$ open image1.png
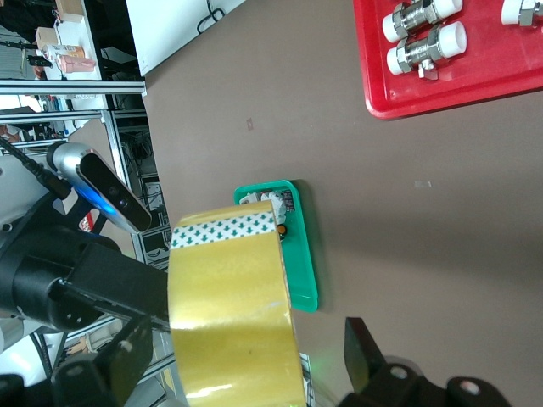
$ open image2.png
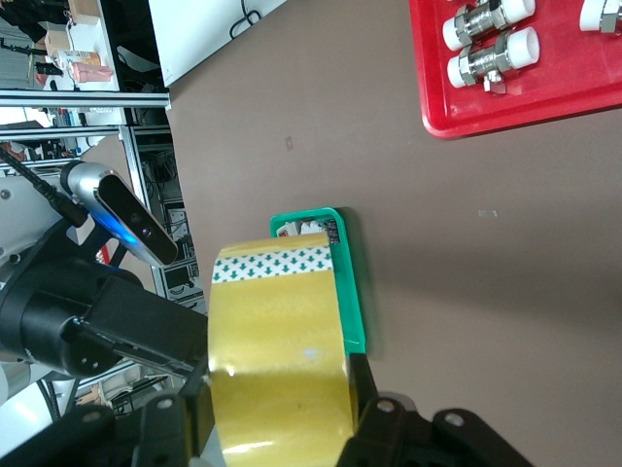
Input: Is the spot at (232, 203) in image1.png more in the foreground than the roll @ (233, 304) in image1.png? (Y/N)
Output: N
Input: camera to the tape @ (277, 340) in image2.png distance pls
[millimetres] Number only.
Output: 132
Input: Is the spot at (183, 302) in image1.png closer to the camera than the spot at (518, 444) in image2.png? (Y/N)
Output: Y
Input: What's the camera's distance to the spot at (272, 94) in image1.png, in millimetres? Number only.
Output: 784
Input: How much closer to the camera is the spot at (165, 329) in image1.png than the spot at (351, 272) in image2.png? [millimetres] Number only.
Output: 571
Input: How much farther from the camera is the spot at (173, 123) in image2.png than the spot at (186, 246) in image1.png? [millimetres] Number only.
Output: 1212
